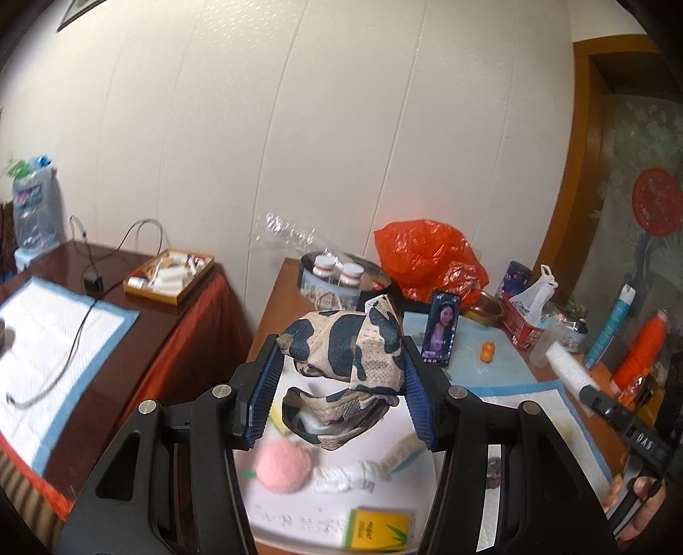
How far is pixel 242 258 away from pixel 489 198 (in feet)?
3.046

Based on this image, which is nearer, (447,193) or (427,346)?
(427,346)

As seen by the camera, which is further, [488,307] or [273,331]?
[488,307]

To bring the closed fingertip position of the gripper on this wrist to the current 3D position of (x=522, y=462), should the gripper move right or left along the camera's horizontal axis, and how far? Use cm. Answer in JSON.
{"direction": "right", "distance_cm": 4.8}

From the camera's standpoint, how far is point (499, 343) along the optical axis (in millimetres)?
676

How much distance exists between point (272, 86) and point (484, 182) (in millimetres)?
789

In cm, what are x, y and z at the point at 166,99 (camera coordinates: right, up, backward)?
(-60.1, 62.8, -60.9)

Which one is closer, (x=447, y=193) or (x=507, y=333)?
(x=507, y=333)

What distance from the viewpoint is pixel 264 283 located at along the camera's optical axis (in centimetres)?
93.1

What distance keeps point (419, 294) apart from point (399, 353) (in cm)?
64.8

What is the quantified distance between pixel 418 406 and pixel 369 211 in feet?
2.636

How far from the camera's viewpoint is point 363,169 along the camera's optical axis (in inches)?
30.58

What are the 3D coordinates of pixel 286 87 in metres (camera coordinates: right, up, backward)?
(-0.162, 0.593, -0.648)

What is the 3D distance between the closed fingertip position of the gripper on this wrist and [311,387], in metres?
0.322

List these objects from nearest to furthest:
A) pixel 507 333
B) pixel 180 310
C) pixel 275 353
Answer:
1. pixel 275 353
2. pixel 180 310
3. pixel 507 333

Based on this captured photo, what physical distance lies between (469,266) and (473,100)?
592 mm

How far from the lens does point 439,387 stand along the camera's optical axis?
7.9 centimetres

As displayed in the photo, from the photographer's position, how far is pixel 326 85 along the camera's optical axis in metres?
0.653

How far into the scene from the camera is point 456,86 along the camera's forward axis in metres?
0.648

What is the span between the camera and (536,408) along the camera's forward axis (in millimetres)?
58

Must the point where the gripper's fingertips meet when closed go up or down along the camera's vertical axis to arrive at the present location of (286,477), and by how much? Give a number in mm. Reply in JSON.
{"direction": "down", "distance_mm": 188}

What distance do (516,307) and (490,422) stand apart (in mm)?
861

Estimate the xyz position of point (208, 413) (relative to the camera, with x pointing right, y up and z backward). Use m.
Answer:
(-0.038, -0.039, -0.063)

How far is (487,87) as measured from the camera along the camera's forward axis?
0.640 m

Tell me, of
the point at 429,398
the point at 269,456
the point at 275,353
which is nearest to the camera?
the point at 429,398

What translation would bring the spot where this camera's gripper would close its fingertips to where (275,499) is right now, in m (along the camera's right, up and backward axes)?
(-0.075, -0.230, -0.096)

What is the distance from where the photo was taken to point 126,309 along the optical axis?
529 millimetres
